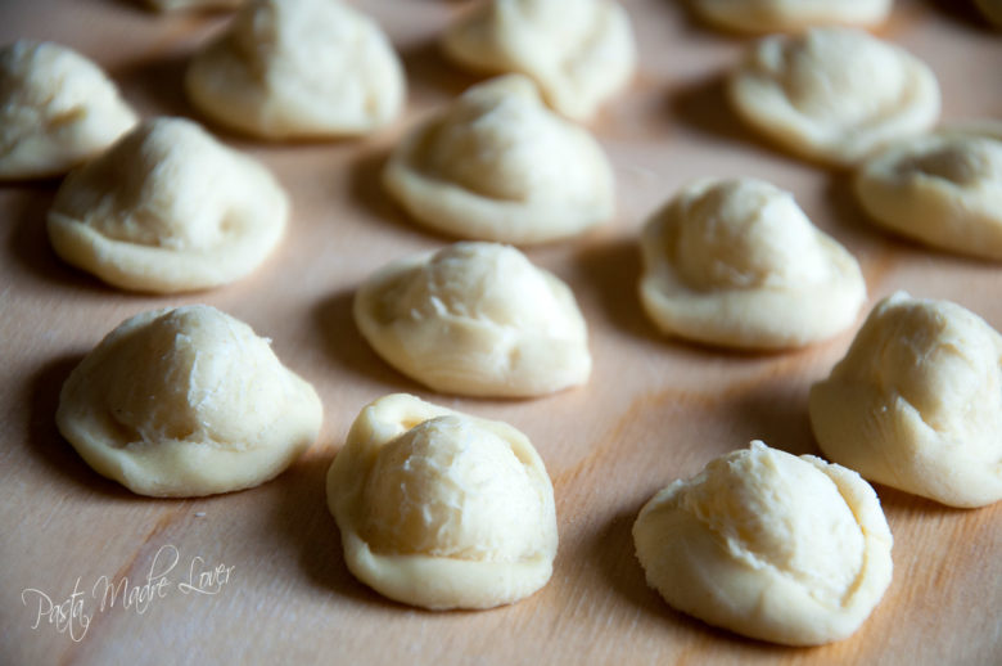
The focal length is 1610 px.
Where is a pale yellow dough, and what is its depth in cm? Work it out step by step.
Pixel: (186, 405)
Opposite edges: (61, 397), (320, 413)
Apparent size = sqrt((320 - 61)^2 + (413 - 397)^2) = 259 px
Real size ≈ 2.0 cm
Depth = focal length * real size / apparent size = 1610 * 2.0 / 259 = 12.4 cm
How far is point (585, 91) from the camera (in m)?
0.162
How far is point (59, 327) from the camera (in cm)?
13.5
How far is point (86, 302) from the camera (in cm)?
13.7
